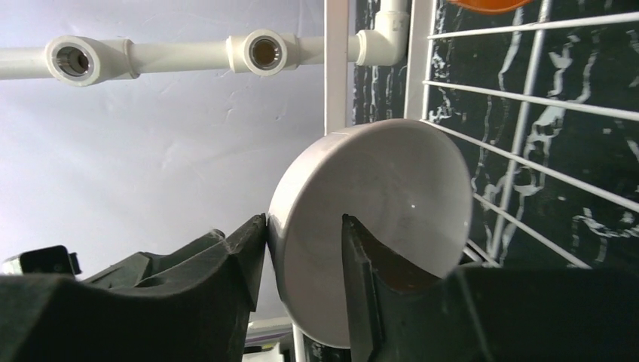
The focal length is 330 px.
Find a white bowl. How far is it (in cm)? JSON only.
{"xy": [382, 171], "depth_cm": 17.9}
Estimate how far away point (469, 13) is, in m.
0.231
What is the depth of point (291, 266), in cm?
15.7
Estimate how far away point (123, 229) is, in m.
0.605
